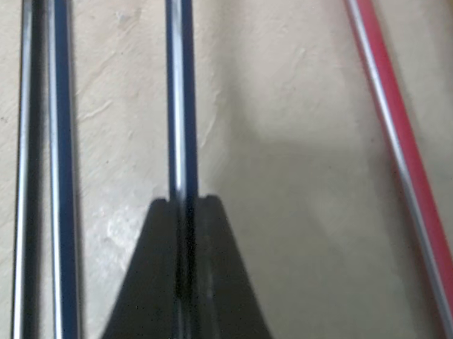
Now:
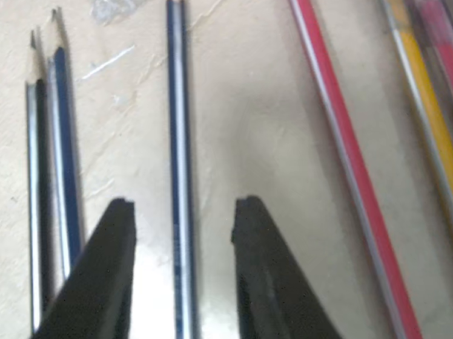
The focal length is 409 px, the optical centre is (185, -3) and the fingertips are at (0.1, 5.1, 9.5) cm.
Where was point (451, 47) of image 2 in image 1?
out of view
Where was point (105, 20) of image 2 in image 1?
out of view
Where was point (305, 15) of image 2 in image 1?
out of view
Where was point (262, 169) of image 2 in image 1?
[277, 94]
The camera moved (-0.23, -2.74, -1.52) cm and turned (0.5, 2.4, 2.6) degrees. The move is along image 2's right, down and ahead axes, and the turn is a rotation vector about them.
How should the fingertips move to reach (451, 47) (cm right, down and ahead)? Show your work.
Match in image 1: out of view, so can't triangulate
Depth by eye ≈ 12.5 cm
Right of the camera = (x - centre x) * depth / focal length = (451 - 185) * 12.5 / 409 = 8.1 cm
Down from the camera = (y - centre y) * depth / focal length = (47 - (-3)) * 12.5 / 409 = 1.5 cm
From the fingertips = (right, down, depth) - fingertips = (8.1, 1.5, 12.5) - (0.1, 5.1, 9.5) = (8.0, -3.6, 3.0) cm
Between the fingers? no
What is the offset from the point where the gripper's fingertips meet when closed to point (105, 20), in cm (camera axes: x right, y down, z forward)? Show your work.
Match in image 1: out of view, so can't triangulate
Depth by eye ≈ 16.1 cm
Right of the camera = (x - centre x) * depth / focal length = (105 - 185) * 16.1 / 409 = -3.1 cm
Down from the camera = (y - centre y) * depth / focal length = (20 - (-3)) * 16.1 / 409 = 0.9 cm
From the fingertips = (right, down, depth) - fingertips = (-3.1, 0.9, 16.1) - (0.1, 5.1, 9.5) = (-3.2, -4.2, 6.6) cm
Between the fingers? no
